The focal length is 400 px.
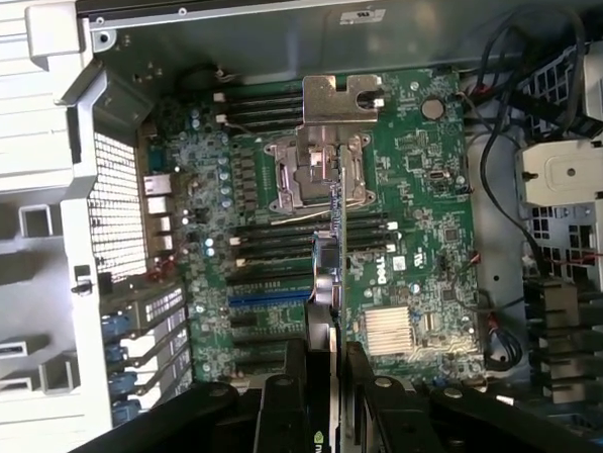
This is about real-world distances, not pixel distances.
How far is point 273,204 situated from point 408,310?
16.6 cm

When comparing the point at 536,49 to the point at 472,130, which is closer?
the point at 536,49

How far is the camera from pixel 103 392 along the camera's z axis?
9.45 inches

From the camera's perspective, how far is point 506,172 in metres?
0.396

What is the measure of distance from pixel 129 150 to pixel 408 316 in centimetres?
29.8

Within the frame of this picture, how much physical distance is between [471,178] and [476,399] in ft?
1.073

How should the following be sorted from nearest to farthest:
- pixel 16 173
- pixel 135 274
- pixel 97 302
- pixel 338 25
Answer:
pixel 97 302 → pixel 338 25 → pixel 135 274 → pixel 16 173

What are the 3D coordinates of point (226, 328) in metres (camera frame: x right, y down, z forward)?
(-0.073, 0.099, 0.389)

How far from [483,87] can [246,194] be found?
9.35 inches

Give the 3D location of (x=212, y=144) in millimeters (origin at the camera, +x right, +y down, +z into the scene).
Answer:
(-86, -79, 384)

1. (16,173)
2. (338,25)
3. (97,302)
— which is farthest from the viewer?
(16,173)

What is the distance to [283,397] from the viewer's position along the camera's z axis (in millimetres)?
104

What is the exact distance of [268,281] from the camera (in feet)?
1.265

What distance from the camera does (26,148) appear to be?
40.8 centimetres

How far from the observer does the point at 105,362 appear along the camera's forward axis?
240 millimetres

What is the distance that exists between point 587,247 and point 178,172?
0.358 meters

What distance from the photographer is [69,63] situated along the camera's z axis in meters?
0.239

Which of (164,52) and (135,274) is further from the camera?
(135,274)

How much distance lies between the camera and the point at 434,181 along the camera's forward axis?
38.5 cm

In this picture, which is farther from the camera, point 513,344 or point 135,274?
point 513,344

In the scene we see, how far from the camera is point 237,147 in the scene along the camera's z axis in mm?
384

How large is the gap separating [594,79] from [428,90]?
0.129 meters

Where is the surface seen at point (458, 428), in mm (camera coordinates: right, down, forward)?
(39, 50, 99)
